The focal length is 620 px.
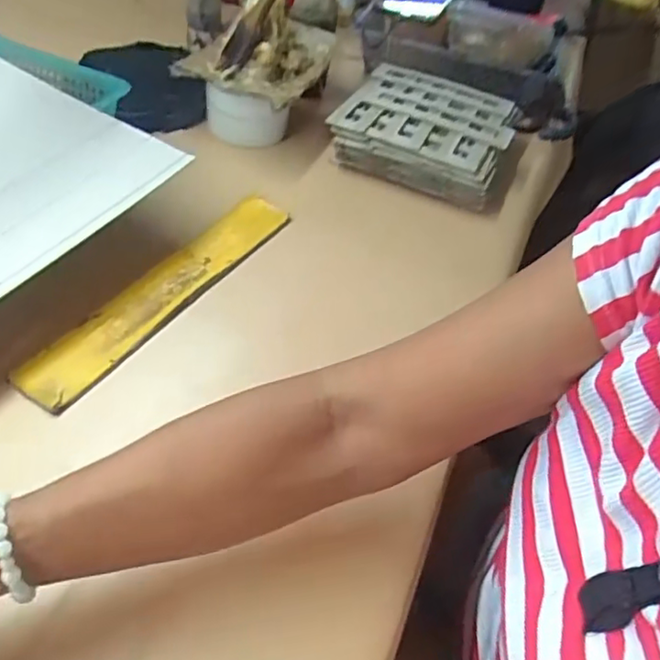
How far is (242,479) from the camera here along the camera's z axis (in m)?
0.306

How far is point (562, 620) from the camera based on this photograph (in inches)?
10.42

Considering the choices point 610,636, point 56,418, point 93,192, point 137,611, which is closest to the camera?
point 610,636

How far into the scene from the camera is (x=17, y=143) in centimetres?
48.5

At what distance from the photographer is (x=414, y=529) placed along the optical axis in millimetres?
379

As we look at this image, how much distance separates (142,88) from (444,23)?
1.194 ft

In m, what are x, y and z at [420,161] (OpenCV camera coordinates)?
(0.087, -0.163, 0.603)

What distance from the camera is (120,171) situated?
0.497 metres

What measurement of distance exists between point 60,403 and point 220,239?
0.195 metres

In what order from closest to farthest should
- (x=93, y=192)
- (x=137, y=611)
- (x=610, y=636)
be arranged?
(x=610, y=636) → (x=137, y=611) → (x=93, y=192)

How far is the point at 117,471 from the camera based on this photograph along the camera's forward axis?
293mm

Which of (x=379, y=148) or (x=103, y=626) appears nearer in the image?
(x=103, y=626)

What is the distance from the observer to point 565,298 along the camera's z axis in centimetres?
26.4

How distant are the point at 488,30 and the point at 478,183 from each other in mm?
274

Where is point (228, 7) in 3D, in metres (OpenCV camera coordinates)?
(-0.130, -0.413, 0.800)

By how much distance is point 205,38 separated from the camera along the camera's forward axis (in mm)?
749

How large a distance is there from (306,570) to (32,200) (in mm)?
329

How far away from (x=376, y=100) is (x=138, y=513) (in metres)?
0.503

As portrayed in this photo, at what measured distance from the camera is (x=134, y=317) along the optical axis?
1.570 ft

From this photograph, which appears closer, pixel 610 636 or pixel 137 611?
pixel 610 636

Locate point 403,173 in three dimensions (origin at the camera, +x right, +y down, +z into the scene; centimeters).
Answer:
(7.2, -15.2, 60.8)

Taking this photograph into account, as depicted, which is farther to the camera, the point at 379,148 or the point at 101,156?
the point at 379,148

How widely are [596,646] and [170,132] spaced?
583 millimetres
